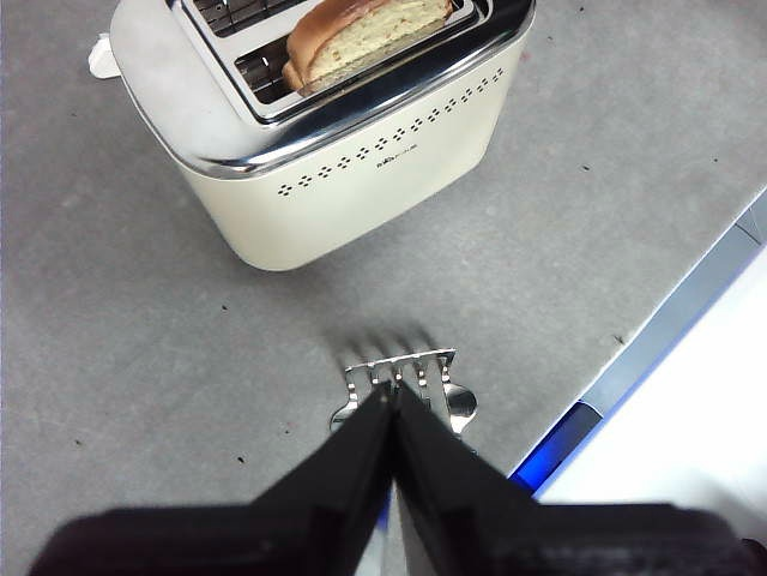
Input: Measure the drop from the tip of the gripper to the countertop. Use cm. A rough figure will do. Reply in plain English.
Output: The tool tip's height over the countertop is 31 cm.
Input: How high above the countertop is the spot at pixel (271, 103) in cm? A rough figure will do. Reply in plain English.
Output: The spot at pixel (271, 103) is 19 cm above the countertop.
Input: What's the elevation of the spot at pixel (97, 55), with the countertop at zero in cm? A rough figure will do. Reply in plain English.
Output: The spot at pixel (97, 55) is 2 cm above the countertop.
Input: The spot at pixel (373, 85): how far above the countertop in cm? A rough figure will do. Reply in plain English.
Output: The spot at pixel (373, 85) is 19 cm above the countertop.
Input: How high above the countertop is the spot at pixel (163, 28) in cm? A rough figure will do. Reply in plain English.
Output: The spot at pixel (163, 28) is 19 cm above the countertop.
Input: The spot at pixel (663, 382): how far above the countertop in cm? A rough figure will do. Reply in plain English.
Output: Measured up from the countertop, the spot at pixel (663, 382) is at 0 cm.
